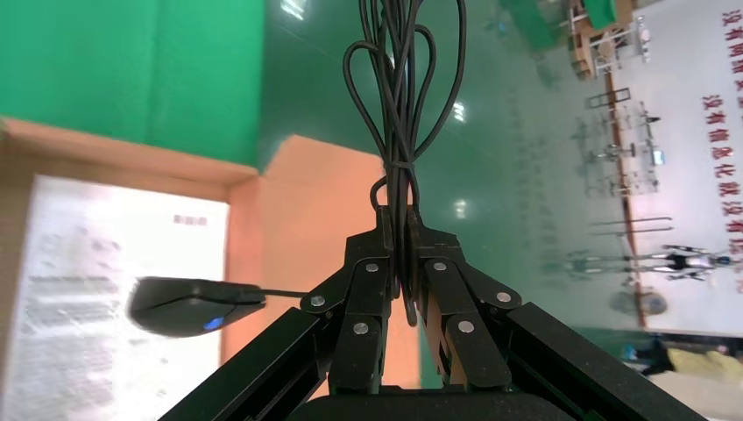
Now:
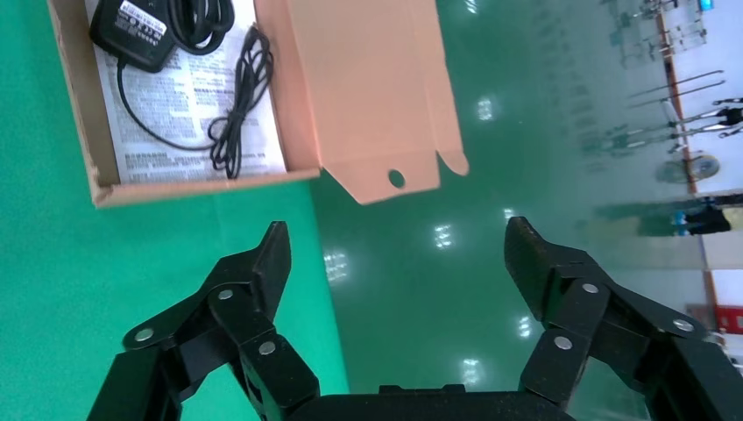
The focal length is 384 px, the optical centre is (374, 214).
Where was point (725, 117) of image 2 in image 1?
[673, 262]
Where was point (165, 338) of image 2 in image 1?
on the gripper
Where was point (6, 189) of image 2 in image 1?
out of view
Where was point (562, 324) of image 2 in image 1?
on the gripper
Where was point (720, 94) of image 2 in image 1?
[669, 239]
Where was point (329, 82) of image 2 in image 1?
hidden
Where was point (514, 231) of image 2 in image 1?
on the gripper
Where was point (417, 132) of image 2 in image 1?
hidden
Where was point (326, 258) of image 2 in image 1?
out of view
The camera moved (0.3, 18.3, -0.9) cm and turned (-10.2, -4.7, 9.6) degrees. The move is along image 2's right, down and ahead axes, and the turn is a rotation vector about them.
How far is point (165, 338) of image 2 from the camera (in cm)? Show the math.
Same point in image 1: it moves with the camera, so can't triangulate
Estimated depth ≈ 9.1 cm
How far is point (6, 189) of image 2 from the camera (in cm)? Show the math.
Same point in image 1: out of view, so can't triangulate
Estimated depth ≈ 25.0 cm
